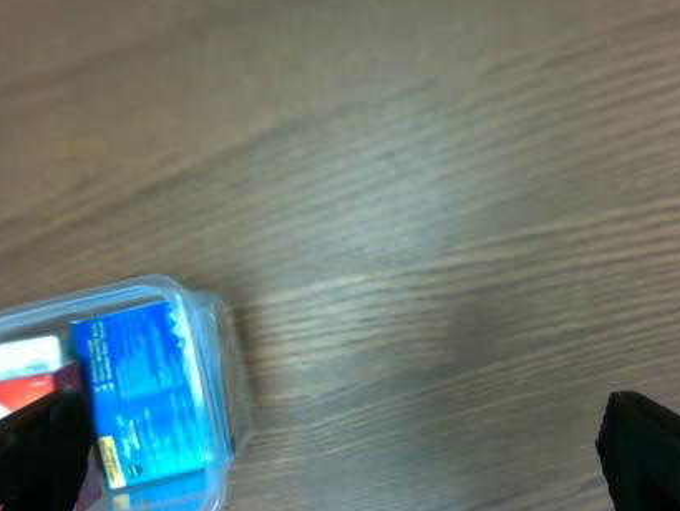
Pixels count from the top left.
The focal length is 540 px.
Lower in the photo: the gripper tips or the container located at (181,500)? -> the container located at (181,500)
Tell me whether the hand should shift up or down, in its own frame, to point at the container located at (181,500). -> down
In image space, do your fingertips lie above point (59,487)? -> yes
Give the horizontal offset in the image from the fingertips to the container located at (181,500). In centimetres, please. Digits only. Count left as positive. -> +9.7
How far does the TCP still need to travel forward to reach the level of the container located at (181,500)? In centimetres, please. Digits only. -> 15.8
